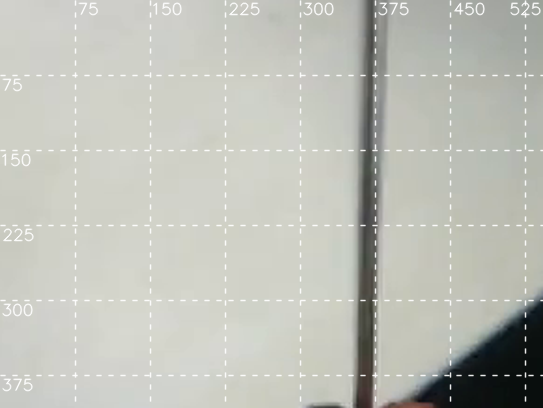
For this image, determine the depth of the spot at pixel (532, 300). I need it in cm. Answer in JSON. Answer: {"answer_cm": 27.0}
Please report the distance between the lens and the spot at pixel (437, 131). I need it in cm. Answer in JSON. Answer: {"answer_cm": 23.5}
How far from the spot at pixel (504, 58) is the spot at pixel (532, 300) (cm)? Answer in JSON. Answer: {"answer_cm": 7.7}
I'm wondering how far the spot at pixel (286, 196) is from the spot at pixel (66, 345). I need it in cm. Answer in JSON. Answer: {"answer_cm": 6.0}
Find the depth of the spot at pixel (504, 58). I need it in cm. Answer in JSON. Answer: {"answer_cm": 23.8}
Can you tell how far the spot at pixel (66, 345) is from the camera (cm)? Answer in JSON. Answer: {"answer_cm": 20.7}
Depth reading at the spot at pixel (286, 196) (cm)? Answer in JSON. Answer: {"answer_cm": 22.0}
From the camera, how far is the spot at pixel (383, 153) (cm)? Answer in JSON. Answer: {"answer_cm": 23.0}
